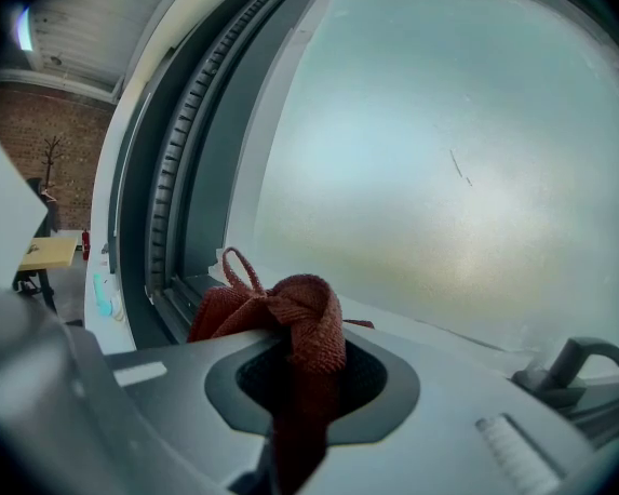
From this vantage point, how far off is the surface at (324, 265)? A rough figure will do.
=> About 139 mm
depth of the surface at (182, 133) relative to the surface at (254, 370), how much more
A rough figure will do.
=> About 56 mm
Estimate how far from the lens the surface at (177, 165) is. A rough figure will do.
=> About 128 mm
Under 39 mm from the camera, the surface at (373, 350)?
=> No
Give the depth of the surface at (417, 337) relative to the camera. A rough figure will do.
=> About 104 mm
